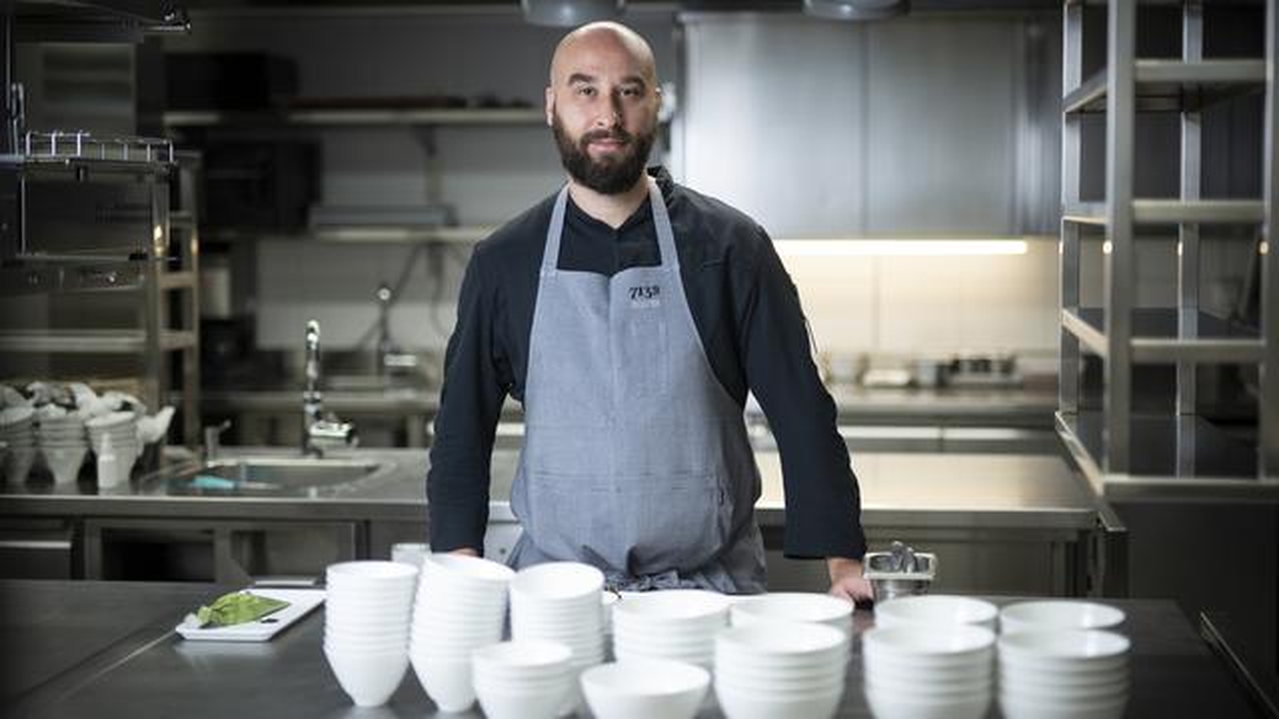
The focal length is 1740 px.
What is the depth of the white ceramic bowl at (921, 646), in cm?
219.2
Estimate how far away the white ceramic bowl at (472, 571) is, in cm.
249.1
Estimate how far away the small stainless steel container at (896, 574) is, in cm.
300.2
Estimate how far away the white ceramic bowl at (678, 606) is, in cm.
244.5
